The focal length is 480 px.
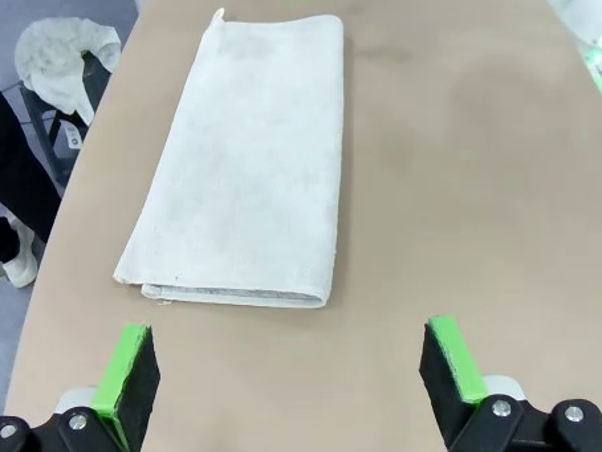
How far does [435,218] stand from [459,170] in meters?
0.061

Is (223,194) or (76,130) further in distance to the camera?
(76,130)

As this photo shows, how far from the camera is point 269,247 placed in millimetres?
395

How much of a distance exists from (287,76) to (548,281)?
339mm

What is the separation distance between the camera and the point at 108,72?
133.0 centimetres

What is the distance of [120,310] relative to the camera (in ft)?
1.212

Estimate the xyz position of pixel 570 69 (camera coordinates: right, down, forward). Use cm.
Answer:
(34.0, -19.1, 51.5)

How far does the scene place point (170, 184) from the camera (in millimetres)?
434

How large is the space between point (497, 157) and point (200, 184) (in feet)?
0.939

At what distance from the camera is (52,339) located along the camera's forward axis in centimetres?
35.5

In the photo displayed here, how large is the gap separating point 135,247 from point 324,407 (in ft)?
0.673

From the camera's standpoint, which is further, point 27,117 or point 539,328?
point 27,117

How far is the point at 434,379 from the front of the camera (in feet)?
0.406

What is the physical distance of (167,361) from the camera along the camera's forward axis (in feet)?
1.139

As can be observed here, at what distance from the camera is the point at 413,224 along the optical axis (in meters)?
0.406

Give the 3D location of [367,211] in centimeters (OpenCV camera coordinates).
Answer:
(5.8, -1.2, 41.4)

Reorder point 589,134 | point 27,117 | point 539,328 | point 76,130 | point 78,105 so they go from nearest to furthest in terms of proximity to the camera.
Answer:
point 539,328 → point 589,134 → point 78,105 → point 76,130 → point 27,117

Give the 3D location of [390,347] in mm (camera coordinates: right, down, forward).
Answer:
(67, 92, 349)

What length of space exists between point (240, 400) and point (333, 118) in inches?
11.14

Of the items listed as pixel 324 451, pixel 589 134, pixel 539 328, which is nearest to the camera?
pixel 324 451

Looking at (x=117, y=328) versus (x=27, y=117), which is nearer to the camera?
(x=117, y=328)

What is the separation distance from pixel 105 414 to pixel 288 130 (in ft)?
1.293

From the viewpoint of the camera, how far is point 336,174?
0.435m
